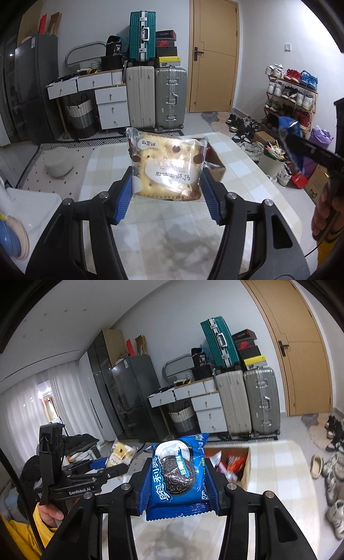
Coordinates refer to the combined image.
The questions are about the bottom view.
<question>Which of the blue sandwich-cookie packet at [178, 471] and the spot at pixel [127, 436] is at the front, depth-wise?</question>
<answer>the blue sandwich-cookie packet at [178, 471]</answer>
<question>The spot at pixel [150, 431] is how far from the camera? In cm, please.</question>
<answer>246.6 cm</answer>
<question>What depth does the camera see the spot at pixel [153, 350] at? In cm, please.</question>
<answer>228.9 cm</answer>
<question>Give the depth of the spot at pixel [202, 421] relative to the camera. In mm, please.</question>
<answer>1872 mm</answer>
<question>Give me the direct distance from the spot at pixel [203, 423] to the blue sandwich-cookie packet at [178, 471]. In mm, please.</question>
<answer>1829 mm</answer>
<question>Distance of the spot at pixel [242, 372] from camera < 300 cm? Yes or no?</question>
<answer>yes</answer>
